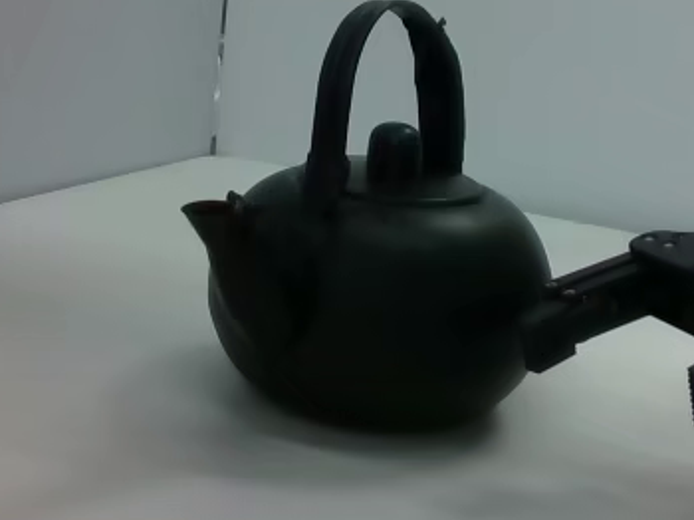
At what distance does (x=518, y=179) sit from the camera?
2.815 ft

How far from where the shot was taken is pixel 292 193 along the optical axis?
0.44 m

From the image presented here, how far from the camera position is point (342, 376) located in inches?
16.93

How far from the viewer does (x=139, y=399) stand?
46.1 centimetres

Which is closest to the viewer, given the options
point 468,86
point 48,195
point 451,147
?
point 451,147

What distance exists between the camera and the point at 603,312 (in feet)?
1.29

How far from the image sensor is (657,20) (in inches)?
31.45

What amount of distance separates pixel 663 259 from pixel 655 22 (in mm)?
455

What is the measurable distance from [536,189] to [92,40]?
0.32 metres

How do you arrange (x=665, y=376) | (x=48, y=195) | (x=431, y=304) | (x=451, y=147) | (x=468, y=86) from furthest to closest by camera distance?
1. (x=468, y=86)
2. (x=48, y=195)
3. (x=665, y=376)
4. (x=451, y=147)
5. (x=431, y=304)

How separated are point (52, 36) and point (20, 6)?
36 mm

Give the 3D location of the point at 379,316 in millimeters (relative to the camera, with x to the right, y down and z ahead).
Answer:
(11, 20, 423)

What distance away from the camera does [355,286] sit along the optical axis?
16.61 inches

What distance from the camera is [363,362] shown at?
16.81 inches

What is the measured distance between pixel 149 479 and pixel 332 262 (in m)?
0.10

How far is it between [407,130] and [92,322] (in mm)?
174

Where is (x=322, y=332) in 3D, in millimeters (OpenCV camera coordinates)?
(-9, 25, 426)

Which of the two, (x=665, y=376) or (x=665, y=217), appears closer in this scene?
(x=665, y=376)

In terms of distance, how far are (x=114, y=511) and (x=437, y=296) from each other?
5.16 inches

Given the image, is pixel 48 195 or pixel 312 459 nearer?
pixel 312 459

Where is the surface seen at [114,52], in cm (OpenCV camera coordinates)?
(-15.6, -13.9, 79.8)

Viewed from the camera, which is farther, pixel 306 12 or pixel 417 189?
pixel 306 12

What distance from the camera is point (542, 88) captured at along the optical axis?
32.94 inches
